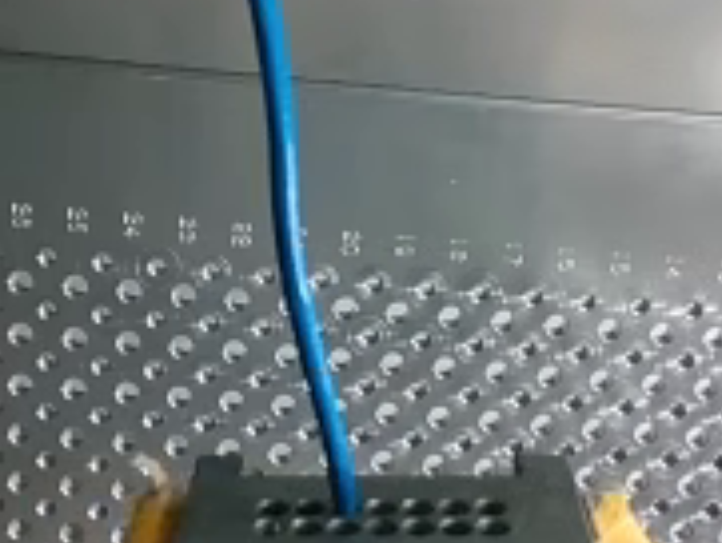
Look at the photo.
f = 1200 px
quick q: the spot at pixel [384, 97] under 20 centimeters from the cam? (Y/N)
N
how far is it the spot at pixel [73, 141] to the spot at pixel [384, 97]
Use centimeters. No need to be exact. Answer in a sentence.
The direct distance between the spot at pixel [73, 141] and the spot at pixel [384, 97] works out to 11 centimeters.
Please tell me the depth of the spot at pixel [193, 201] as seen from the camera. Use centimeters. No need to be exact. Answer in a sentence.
From the lens, the spot at pixel [193, 201] is about 44 centimeters away.
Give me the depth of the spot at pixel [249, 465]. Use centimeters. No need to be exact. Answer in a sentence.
The distance between the lens and the spot at pixel [249, 465] is 46 centimeters.
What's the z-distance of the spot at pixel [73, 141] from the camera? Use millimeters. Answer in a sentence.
The spot at pixel [73, 141] lies at roughly 433 millimeters from the camera.
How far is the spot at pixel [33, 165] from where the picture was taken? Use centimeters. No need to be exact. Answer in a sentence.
The camera sees the spot at pixel [33, 165] at a depth of 44 centimeters.
